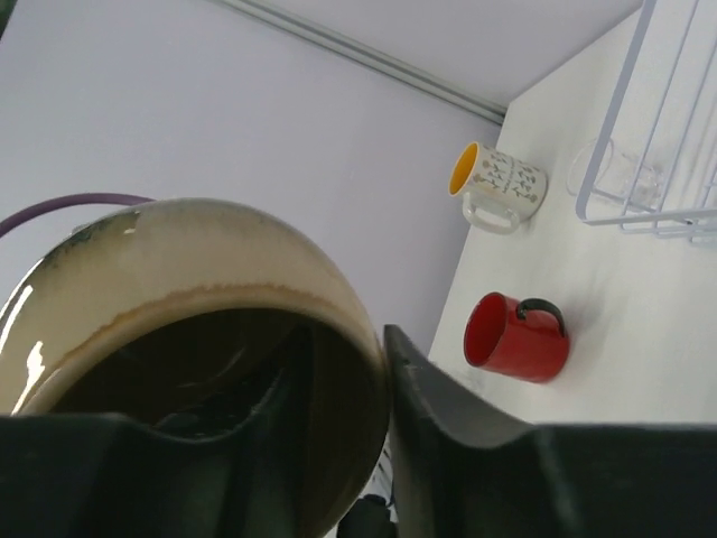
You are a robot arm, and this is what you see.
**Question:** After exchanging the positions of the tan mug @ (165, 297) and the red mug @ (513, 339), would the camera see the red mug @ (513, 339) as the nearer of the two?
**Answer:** yes

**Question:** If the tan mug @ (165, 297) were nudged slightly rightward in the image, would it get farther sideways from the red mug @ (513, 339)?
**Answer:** no

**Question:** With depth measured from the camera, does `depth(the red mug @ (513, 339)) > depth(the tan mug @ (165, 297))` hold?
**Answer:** yes

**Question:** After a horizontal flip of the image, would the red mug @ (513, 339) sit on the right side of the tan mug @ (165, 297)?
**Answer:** no

